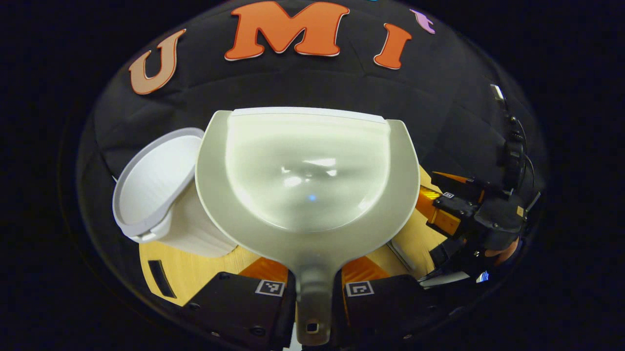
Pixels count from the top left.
Any dustpan in view? Return a boolean.
=> True
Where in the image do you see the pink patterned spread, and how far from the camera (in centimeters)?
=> Not in the image.
